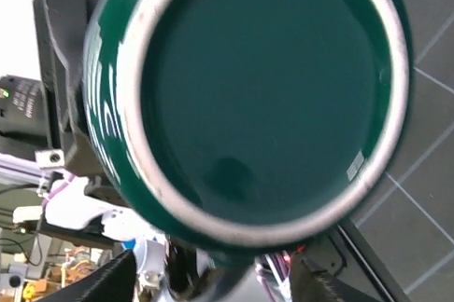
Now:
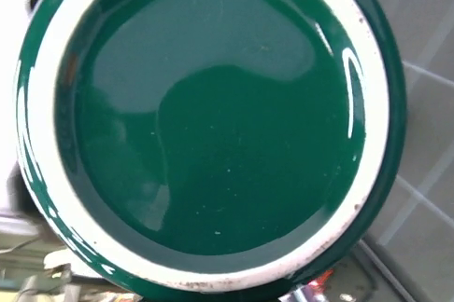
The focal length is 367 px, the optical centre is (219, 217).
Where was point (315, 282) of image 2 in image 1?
[288, 257]
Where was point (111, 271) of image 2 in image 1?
moved
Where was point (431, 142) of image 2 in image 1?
[413, 136]
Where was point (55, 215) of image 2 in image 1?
moved
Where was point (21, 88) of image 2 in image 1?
moved
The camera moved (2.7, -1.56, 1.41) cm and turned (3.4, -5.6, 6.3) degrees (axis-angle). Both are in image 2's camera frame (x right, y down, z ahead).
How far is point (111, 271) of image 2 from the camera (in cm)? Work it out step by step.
Same point in image 1: it moved, so can't triangulate
Depth ≈ 8.6 cm
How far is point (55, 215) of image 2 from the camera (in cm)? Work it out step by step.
Same point in image 1: it moved, so can't triangulate
Depth ≈ 8.2 cm
